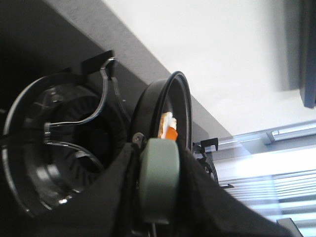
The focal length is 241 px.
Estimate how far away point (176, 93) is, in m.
0.29
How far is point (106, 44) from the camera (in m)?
0.42
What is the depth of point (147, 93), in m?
0.21
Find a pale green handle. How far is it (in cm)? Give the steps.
Position in the image: (157, 182)
Opposite edges: (155, 223), (162, 138)
Apparent size = sqrt((162 - 155)^2 + (223 - 138)^2) = 85 px
Real size: about 3.5 cm
Distance from the camera = focal length * real size / apparent size = 241 * 3.5 / 85 = 9.9 cm
